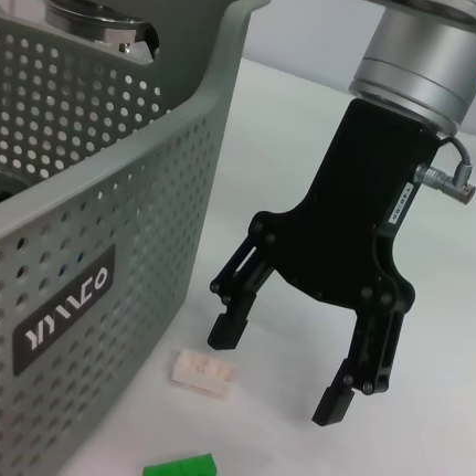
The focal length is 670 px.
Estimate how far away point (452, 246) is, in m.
0.56
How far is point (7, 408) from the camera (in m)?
0.22
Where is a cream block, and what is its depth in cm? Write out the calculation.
Pixel: (203, 372)
Edges: (176, 362), (230, 384)
Size in the image = sqrt((230 - 176)^2 + (384 - 362)^2) = 58 px
True size ≈ 3.1 cm
Depth = focal length * true size / size in the image = 670 * 3.1 / 58 = 35.8 cm
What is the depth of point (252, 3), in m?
0.30
